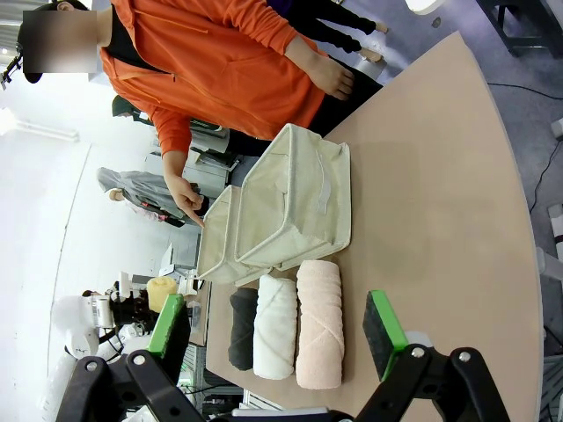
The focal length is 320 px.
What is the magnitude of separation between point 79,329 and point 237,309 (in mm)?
415

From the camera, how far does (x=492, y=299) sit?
29.8cm

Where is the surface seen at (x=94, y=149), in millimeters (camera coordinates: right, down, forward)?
(-3132, -1128, 4618)

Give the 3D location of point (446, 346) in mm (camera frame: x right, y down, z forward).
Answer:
(201, 159, 336)

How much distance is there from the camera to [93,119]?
4.148 metres

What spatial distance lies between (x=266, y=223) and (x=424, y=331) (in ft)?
1.609

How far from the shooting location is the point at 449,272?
36.1cm

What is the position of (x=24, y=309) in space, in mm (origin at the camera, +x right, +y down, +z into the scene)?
(-3840, 1359, 3498)

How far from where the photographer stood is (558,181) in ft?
2.759

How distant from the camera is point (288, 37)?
1.873 feet

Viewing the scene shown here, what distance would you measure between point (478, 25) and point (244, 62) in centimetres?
137.8

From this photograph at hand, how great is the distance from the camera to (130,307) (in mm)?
708

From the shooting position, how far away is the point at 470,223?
0.348m

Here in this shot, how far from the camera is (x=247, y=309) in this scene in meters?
0.764

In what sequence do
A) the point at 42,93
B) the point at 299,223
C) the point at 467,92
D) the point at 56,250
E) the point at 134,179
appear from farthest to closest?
1. the point at 56,250
2. the point at 42,93
3. the point at 134,179
4. the point at 299,223
5. the point at 467,92

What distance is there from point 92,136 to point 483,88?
5438mm

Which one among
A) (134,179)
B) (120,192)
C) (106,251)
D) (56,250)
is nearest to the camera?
(134,179)

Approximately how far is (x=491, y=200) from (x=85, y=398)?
1.330ft

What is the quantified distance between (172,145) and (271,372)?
2.003 ft

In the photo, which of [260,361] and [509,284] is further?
[260,361]

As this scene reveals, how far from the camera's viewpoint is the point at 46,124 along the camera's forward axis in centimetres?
399.6

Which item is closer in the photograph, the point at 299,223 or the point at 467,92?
the point at 467,92
